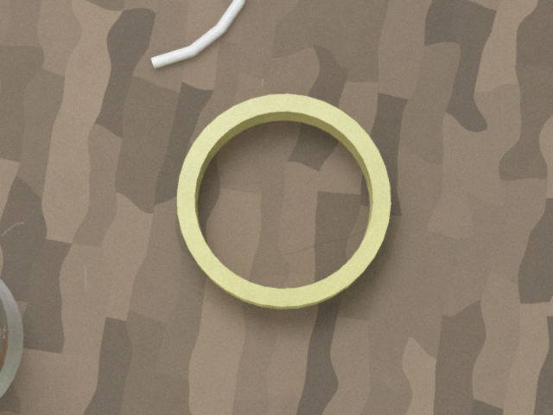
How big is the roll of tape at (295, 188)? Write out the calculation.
Physical span ≈ 9.1 cm
Opposite edges: (208, 276), (359, 125)
Span in pixels = √((359 - 208)² + (276 - 125)²) = 214 px
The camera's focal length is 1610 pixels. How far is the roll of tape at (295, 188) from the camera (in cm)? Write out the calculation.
Distance = focal length × physical span / span in pixels = 1610 × 9.1 / 214 = 68.5 cm
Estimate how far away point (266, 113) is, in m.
0.690
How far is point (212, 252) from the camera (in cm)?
68.2
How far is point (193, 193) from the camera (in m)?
0.685
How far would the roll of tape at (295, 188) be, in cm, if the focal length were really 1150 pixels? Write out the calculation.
Distance = focal length × physical span / span in pixels = 1150 × 9.1 / 214 = 48.9 cm
